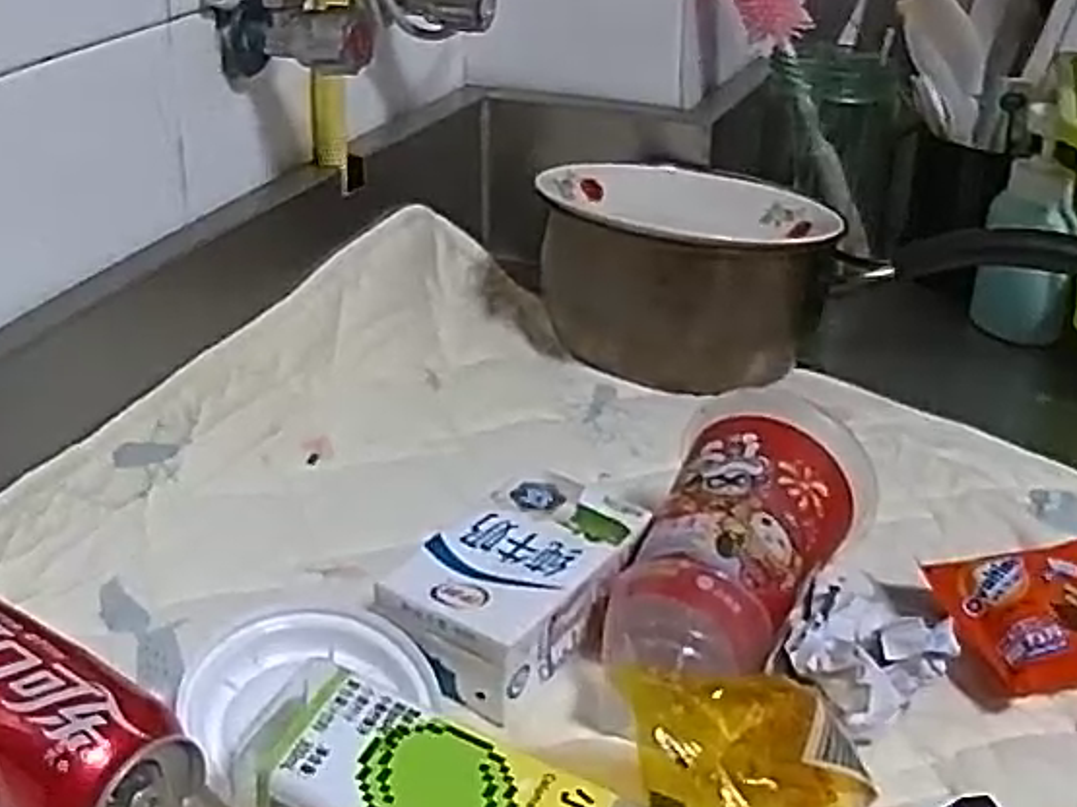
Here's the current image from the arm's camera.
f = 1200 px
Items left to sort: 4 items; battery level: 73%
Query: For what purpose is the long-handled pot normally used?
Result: It is normally used for heating or cooking food on a stove.
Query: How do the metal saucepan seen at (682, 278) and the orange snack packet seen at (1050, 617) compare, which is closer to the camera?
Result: The orange snack packet.
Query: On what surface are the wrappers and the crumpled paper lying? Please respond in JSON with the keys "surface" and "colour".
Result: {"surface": "quilted cloth", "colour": "cream"}
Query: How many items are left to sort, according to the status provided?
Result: 4 items
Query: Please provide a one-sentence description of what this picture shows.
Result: Empty-looking drink containers, wrappers, crumpled paper and a white plastic lid or plate lie on a quilted cloth in a kitchen, with household items standing behind them.
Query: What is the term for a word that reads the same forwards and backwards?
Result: A palindrome
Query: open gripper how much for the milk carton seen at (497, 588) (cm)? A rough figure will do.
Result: Approx. 7 cm.
